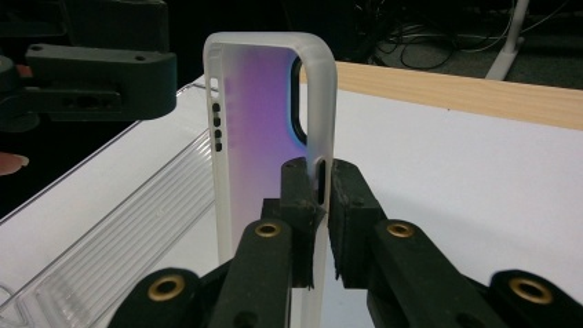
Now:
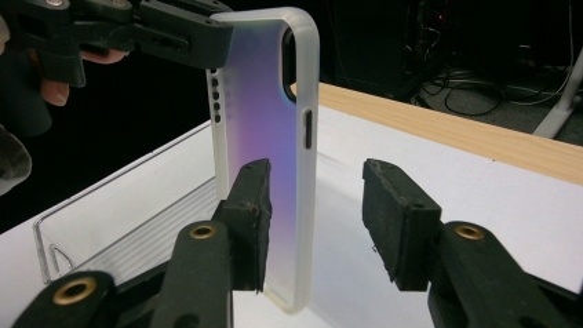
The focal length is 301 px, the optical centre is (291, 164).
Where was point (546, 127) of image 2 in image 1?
[496, 70]
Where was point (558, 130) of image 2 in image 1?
[507, 71]
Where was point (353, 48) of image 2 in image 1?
[303, 14]
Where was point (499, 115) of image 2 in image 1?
[453, 64]
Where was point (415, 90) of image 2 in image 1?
[371, 50]
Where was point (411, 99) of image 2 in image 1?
[368, 60]
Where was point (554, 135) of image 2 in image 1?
[504, 77]
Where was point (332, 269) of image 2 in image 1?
hidden
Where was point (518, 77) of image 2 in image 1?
[467, 25]
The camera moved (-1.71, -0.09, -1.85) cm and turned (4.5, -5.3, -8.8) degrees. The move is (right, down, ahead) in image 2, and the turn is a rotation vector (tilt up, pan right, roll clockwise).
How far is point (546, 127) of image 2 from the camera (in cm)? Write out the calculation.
Match in image 1: (496, 70)
Lens distortion: small
Corrected for the turn = (496, 70) rotated by (-4.5, 5.3, 8.8) degrees = (547, 126)
Parallax in x = 547 − 546 = 1 px, too small to triangulate
Depth ≈ 122.5 cm
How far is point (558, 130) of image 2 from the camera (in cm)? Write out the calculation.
Match in image 1: (507, 71)
Lens distortion: small
Corrected for the turn = (507, 71) rotated by (-4.5, 5.3, 8.8) degrees = (559, 128)
Parallax in y = 128 − 130 = -2 px, too small to triangulate
Depth ≈ 122.8 cm
